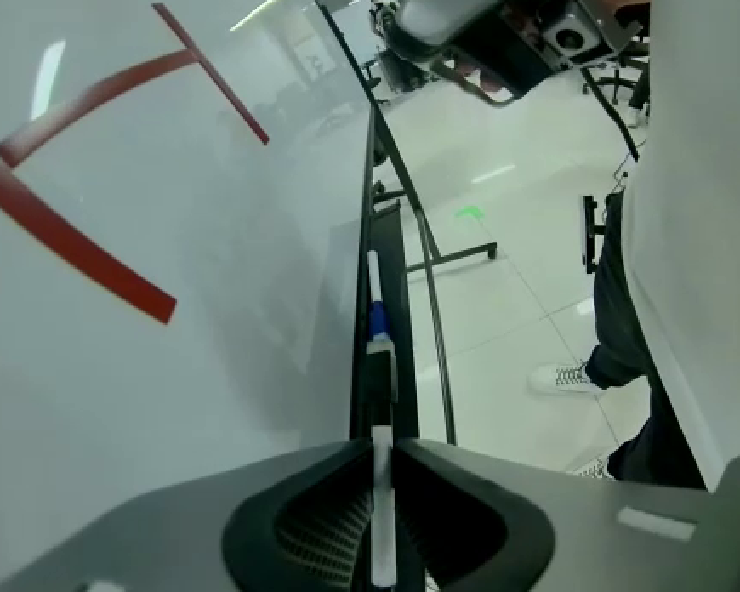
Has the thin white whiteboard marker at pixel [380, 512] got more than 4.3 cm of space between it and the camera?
yep
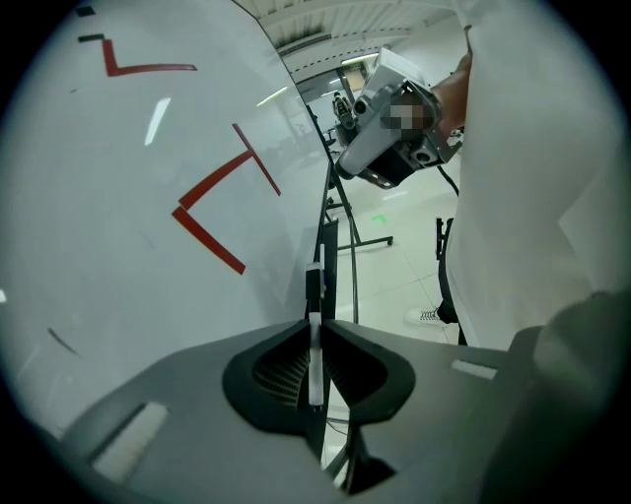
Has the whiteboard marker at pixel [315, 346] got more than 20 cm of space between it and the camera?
nope
